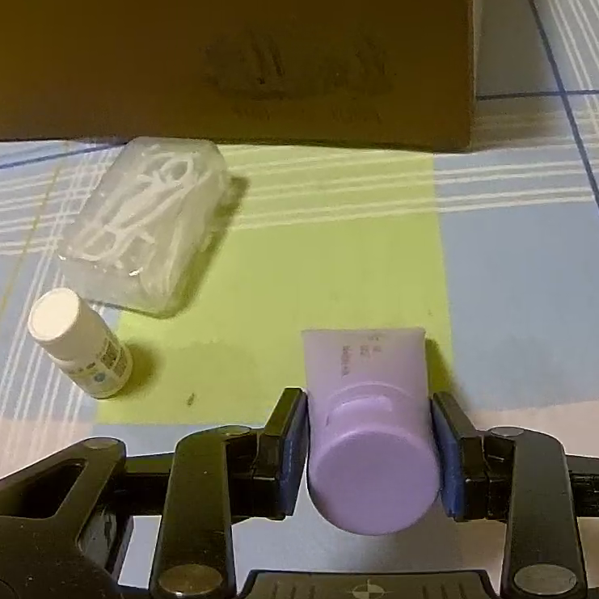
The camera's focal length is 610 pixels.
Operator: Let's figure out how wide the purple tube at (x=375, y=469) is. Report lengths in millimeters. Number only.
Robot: 25
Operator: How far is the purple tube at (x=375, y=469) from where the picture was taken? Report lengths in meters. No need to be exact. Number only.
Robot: 0.11
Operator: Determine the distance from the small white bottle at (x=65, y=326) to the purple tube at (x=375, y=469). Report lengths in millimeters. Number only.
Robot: 145
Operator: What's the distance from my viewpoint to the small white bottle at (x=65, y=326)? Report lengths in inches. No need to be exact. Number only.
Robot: 8
